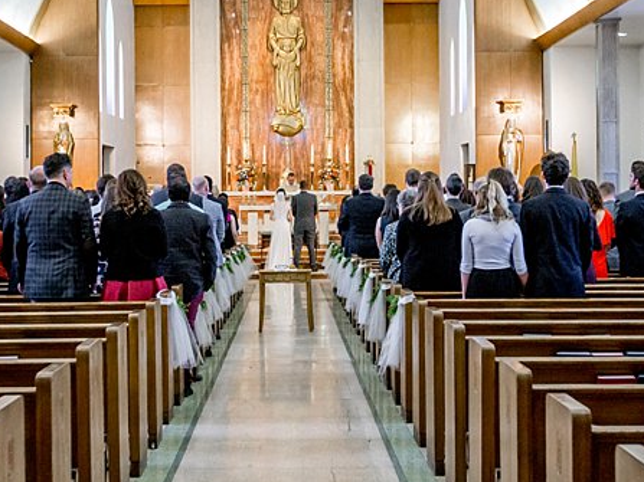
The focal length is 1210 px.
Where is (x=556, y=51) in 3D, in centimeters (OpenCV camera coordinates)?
(383, -311, 1980)

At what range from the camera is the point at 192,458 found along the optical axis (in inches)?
230

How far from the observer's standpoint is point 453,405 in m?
4.98

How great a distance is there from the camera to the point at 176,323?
7191 mm

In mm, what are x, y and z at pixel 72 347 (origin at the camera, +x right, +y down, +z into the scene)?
(-964, 411, 4666)

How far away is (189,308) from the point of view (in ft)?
27.6

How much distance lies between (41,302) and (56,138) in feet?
45.0

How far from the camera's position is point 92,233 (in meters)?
6.66

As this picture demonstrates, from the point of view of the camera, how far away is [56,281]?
21.5 feet

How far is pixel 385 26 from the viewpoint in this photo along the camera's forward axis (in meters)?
23.7

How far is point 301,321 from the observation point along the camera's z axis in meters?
12.1

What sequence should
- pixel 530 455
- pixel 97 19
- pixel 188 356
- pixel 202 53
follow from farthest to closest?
pixel 202 53 → pixel 97 19 → pixel 188 356 → pixel 530 455

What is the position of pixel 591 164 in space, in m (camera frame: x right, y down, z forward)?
(4.43, -1.26, 20.08)

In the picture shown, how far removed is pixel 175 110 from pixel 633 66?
342 inches

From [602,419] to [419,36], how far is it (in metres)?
20.8

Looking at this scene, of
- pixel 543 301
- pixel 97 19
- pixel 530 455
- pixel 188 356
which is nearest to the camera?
pixel 530 455

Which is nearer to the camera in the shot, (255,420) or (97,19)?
(255,420)

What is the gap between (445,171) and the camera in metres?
23.5

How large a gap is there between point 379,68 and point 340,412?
17091 millimetres

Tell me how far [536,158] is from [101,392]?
16.1 m

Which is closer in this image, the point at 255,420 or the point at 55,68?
the point at 255,420

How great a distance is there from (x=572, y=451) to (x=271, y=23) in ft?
68.1

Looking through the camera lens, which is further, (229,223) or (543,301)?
(229,223)
